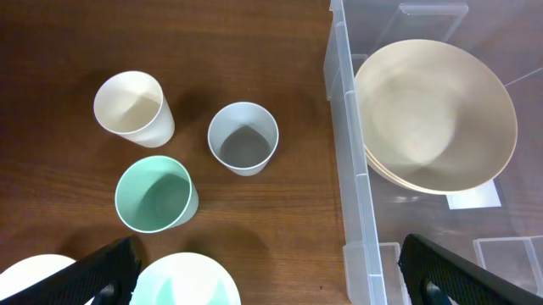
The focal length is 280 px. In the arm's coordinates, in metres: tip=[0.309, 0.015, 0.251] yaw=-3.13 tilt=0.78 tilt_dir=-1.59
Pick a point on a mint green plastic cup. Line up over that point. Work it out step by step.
Mint green plastic cup: pixel (155, 193)
Going straight down, the gripper lands at: (265, 247)
Offset right in the image ≈ -0.139 m
Offset up in the image ≈ 0.064 m
Image right, in the arm's axes = (cos(yaw), sin(yaw)) = (cos(-3.13), sin(-3.13)) = (-1.000, -0.012)
Image up, in the arm's axes = (-sin(yaw), cos(yaw)) = (0.012, -1.000)
Move = offset right · image right + offset up · image up = -0.139 · (-1.000, -0.012) + 0.064 · (0.012, -1.000) = (0.140, -0.062) m
Goal = tip + move = (0.309, 0.015) + (0.140, -0.062) = (0.449, -0.047) m
Length of the move = √(0.140² + (-0.062)²) = 0.153 m
Lined up before moving (within 0.02 m)? 0.153 ≥ 0.02, so no
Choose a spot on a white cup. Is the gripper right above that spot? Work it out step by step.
White cup: pixel (132, 113)
Going straight down, the gripper lands at: (265, 247)
Offset right in the image ≈ -0.175 m
Offset up in the image ≈ 0.163 m
Image right, in the arm's axes = (cos(yaw), sin(yaw)) = (cos(-3.13), sin(-3.13)) = (-1.000, -0.012)
Image up, in the arm's axes = (-sin(yaw), cos(yaw)) = (0.012, -1.000)
Move = offset right · image right + offset up · image up = -0.175 · (-1.000, -0.012) + 0.163 · (0.012, -1.000) = (0.177, -0.161) m
Goal = tip + move = (0.309, 0.015) + (0.177, -0.161) = (0.486, -0.146) m
Length of the move = √(0.177² + (-0.161)²) = 0.239 m
Lined up (within 0.02 m)? 0.239 ≥ 0.02, so no
